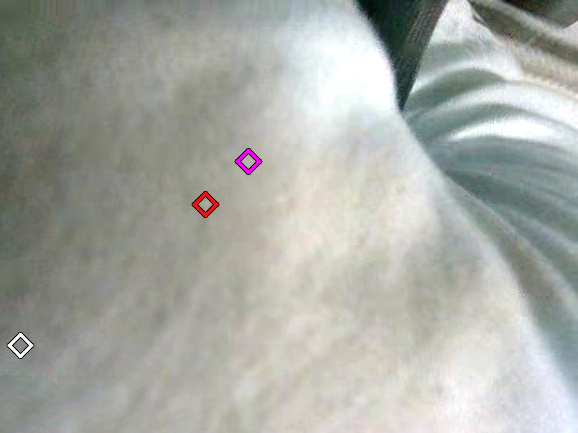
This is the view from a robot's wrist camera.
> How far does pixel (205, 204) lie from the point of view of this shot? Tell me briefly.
The camera is 5.6cm from pixel (205, 204).
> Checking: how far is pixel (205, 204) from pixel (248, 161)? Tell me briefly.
0.9cm
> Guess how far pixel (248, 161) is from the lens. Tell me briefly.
Roughly 5.6cm from the viewpoint.
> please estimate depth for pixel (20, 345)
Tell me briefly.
I'd say 5.0cm.
